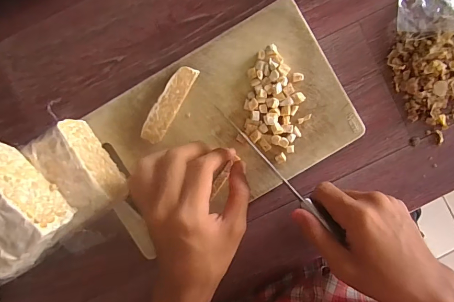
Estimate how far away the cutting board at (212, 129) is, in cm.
31.3
